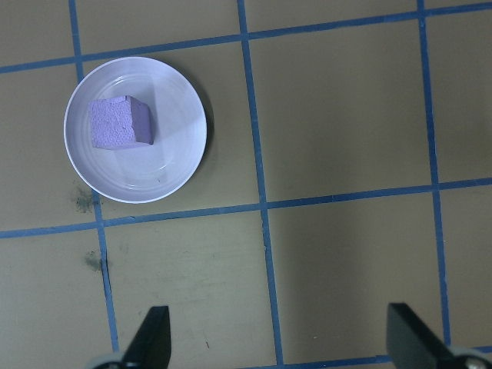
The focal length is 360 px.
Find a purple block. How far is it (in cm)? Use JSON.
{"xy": [119, 123], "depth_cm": 44.5}
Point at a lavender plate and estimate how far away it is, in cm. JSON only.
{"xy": [181, 145], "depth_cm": 50.3}
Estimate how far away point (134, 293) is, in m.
0.523
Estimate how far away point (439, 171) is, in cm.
49.2
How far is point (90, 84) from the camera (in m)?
0.490
